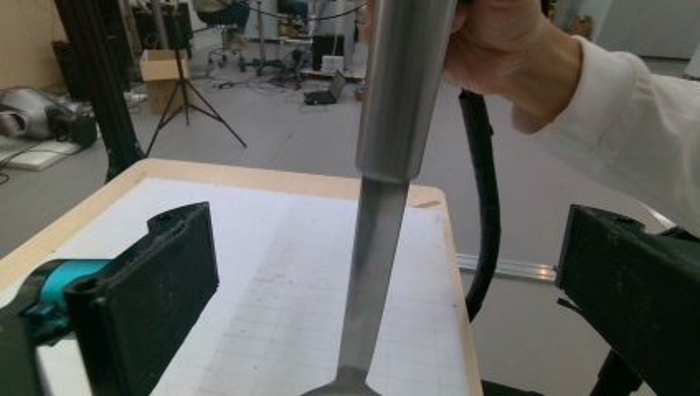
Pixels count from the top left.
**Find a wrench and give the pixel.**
not found

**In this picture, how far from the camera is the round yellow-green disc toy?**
no round yellow-green disc toy in this image

